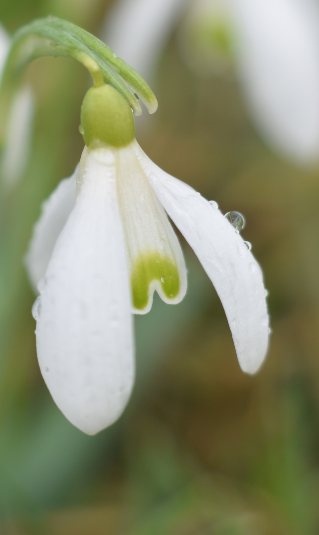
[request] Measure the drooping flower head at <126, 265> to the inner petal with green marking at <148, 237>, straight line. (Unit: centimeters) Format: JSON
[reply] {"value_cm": 0.5}
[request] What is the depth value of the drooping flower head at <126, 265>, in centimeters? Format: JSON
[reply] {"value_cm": 6.8}
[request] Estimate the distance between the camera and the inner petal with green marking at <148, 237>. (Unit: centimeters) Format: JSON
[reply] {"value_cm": 7.2}
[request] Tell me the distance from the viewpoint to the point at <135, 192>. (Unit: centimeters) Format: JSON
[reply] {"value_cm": 7.2}
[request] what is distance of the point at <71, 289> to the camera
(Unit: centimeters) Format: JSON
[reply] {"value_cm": 6.6}
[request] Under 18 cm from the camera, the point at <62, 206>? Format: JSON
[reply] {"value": true}
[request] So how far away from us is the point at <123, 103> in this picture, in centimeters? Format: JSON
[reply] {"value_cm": 7.2}
